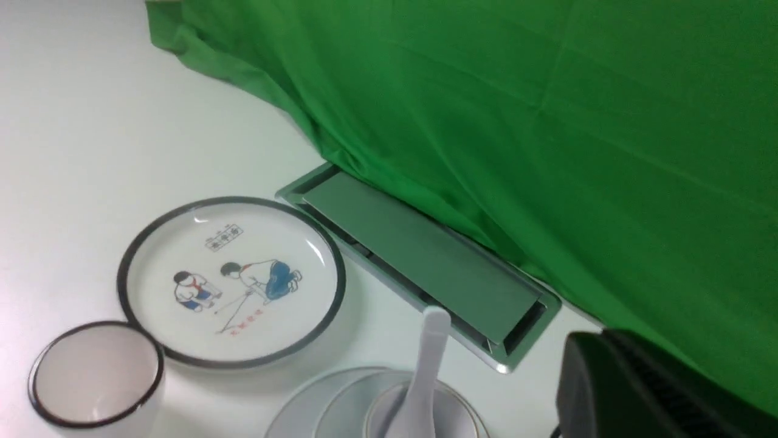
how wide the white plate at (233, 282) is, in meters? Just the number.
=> 0.186
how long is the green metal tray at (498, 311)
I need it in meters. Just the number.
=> 0.296
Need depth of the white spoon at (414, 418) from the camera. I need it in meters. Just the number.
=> 0.377
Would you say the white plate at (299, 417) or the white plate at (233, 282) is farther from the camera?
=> white plate at (233, 282)
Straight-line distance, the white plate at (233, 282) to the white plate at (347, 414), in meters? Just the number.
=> 0.171
